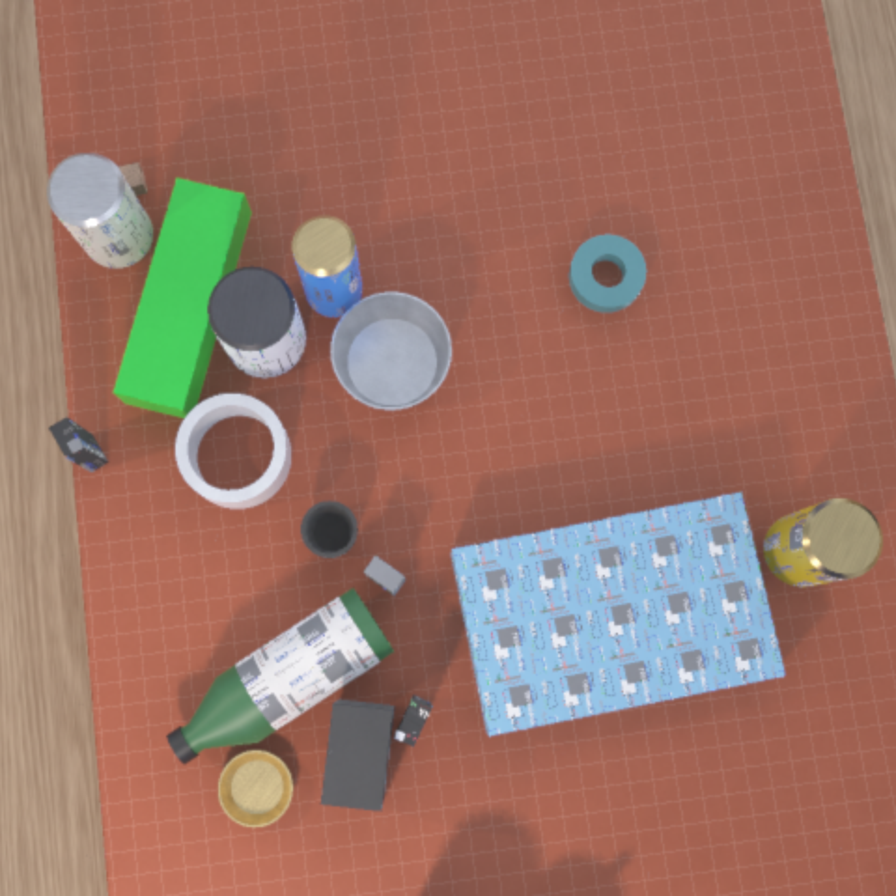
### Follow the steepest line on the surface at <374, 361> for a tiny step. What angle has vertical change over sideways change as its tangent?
0 degrees.

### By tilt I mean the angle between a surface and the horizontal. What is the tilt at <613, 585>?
0 degrees.

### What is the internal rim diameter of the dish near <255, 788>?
6 cm.

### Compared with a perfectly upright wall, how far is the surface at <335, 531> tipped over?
89 degrees.

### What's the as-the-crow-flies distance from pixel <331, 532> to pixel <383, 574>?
8 cm.

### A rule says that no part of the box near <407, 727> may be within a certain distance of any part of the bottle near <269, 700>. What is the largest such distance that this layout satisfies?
4 cm.

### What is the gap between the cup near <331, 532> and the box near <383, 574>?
2 cm.

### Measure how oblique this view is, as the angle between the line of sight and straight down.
10 degrees.

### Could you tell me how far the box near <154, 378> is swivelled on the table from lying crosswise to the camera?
76 degrees.

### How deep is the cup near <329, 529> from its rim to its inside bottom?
4 cm.

